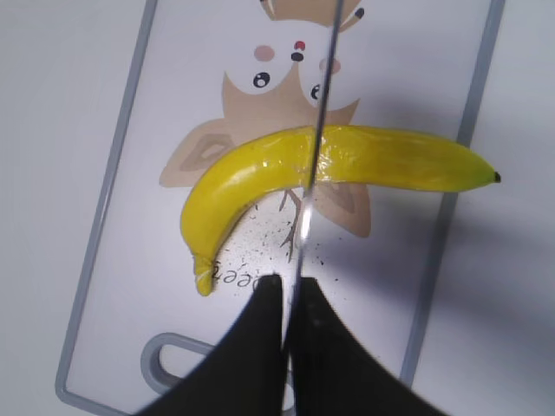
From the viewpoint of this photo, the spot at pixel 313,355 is 8 cm away.
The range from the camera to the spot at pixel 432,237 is 26 cm.
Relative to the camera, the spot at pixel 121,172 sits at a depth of 29 cm.
